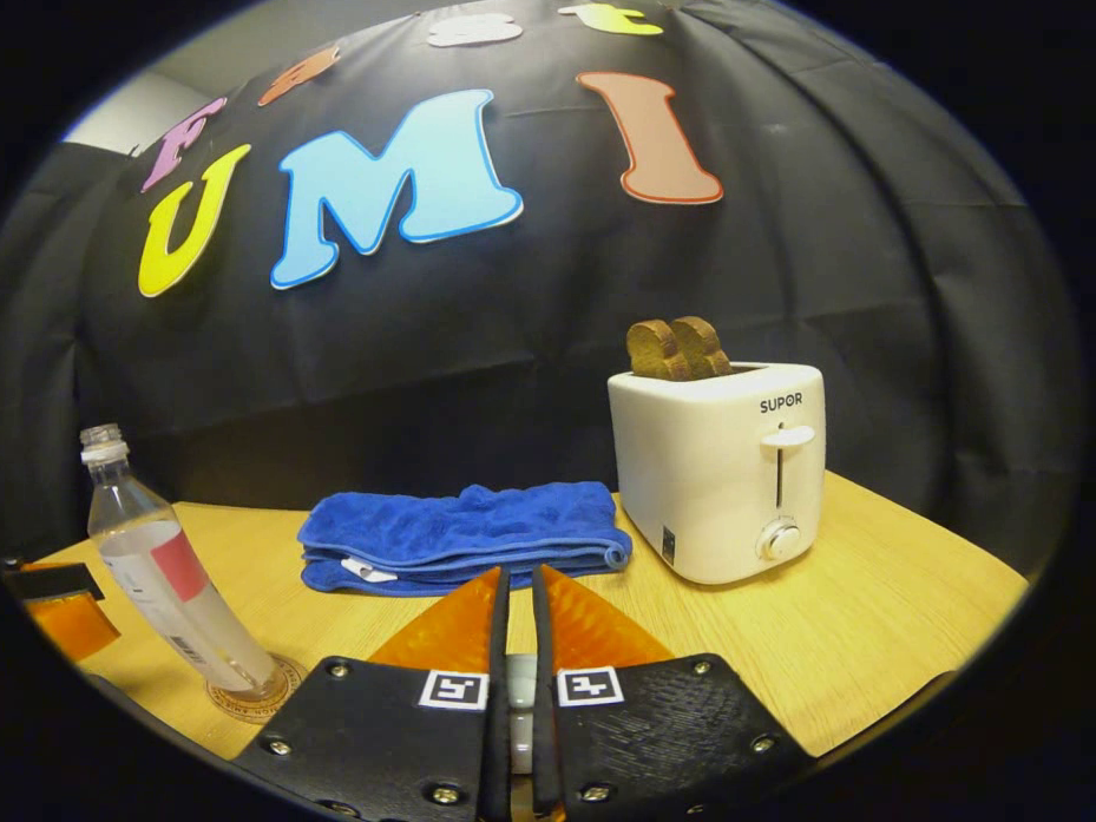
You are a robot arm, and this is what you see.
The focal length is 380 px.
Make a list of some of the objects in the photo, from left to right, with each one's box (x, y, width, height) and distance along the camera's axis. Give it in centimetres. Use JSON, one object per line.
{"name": "colorful letter", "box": [270, 90, 253, 200], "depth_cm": 38.9}
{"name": "blue towel", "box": [298, 481, 334, 115], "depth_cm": 29.7}
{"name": "white toaster", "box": [608, 363, 218, 221], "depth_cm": 20.0}
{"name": "toast slice", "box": [625, 320, 66, 61], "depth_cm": 29.8}
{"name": "toast slice", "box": [670, 316, 63, 64], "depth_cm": 27.8}

